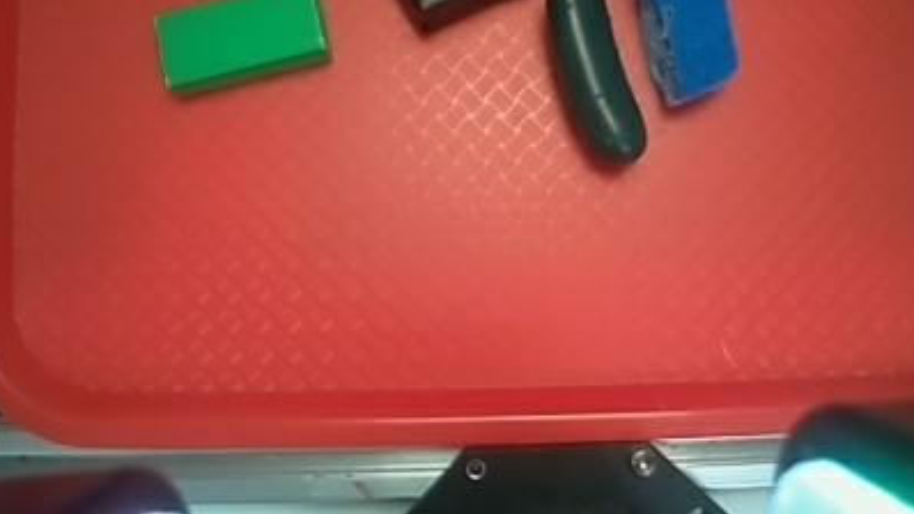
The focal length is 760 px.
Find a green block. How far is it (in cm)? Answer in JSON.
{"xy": [244, 33], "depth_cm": 27.8}
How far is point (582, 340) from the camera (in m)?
0.284
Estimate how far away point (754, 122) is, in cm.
29.1
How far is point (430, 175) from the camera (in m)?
0.287
